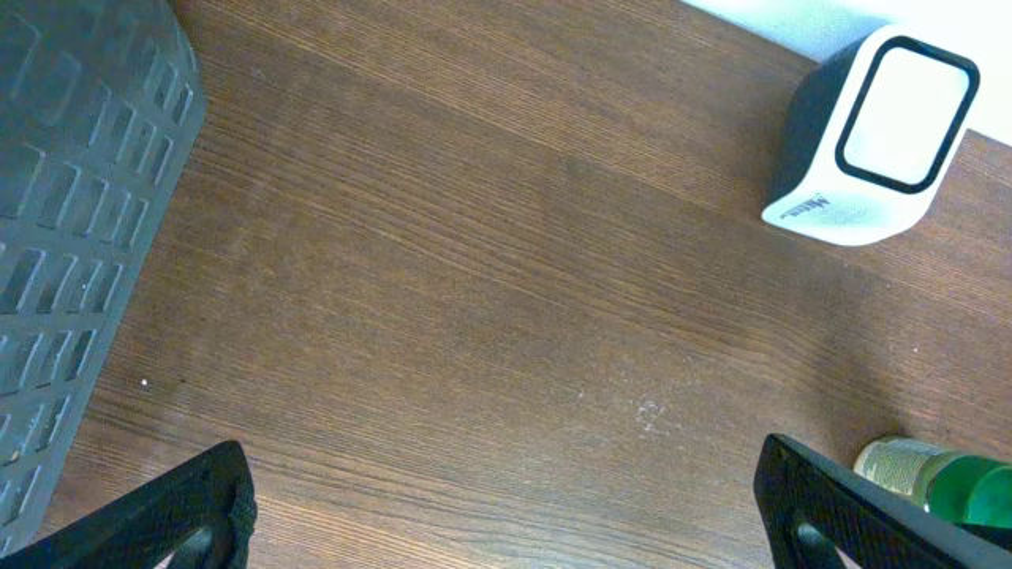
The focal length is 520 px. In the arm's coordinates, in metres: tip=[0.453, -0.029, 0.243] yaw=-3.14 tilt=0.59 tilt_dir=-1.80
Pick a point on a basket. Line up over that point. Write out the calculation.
Basket: at (71, 237)
Spot straight below the gripper: (449, 377)
Offset right in the image ≈ -0.172 m
Offset up in the image ≈ 0.066 m
Image right, in the arm's axes = (cos(yaw), sin(yaw)) = (cos(-3.14), sin(-3.14)) = (-1.000, -0.002)
Image up, in the arm's axes = (-sin(yaw), cos(yaw)) = (0.002, -1.000)
Move = offset right · image right + offset up · image up = -0.172 · (-1.000, -0.002) + 0.066 · (0.002, -1.000) = (0.172, -0.066) m
Target = tip + move = (0.453, -0.029) + (0.172, -0.066) = (0.625, -0.095) m
Distance to move = √(0.172² + (-0.066)²) = 0.184 m
Lined up before the move (within 0.02 m)? 0.184 ≥ 0.02, so no
